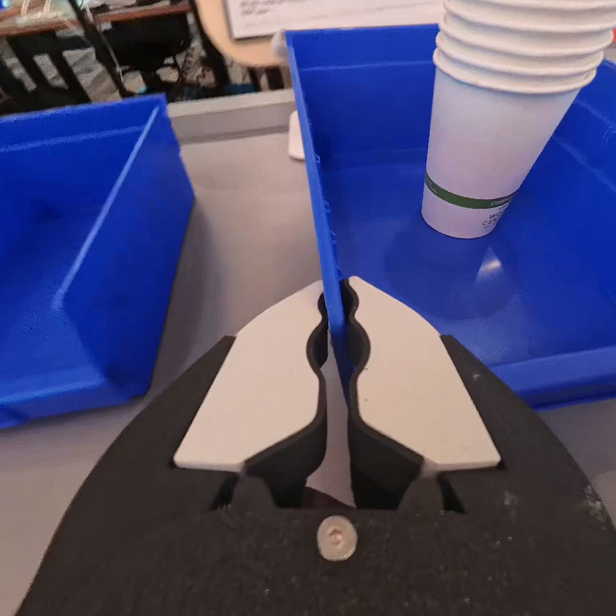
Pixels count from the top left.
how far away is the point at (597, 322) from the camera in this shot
19.7 centimeters, roughly.
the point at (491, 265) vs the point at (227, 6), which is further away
That's the point at (227, 6).
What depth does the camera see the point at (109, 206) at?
The camera is 21.8 centimeters from the point at (109, 206).
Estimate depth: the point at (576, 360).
Somewhere near 13.0 centimeters.
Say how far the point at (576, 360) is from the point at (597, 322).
Roughly 9.9 centimeters.
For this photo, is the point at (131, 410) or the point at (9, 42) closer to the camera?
The point at (131, 410) is nearer.
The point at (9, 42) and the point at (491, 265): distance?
~315.1 centimeters
